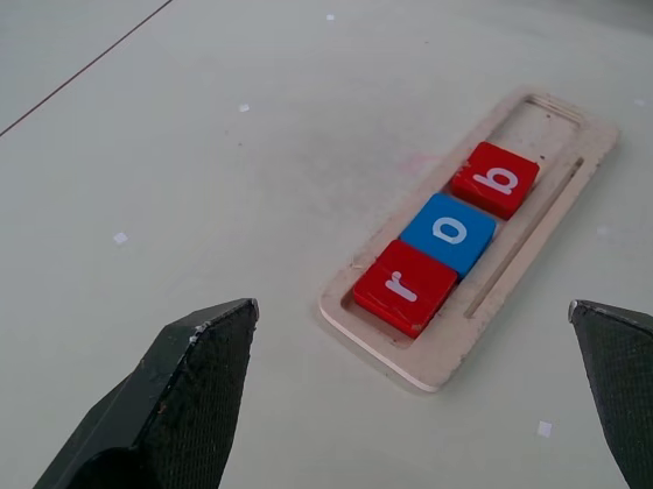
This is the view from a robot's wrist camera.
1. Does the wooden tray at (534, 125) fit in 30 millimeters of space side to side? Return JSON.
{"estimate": false}
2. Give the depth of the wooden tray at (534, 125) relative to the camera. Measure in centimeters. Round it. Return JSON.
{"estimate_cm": 23}
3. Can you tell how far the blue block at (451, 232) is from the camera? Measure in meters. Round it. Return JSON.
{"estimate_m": 0.19}
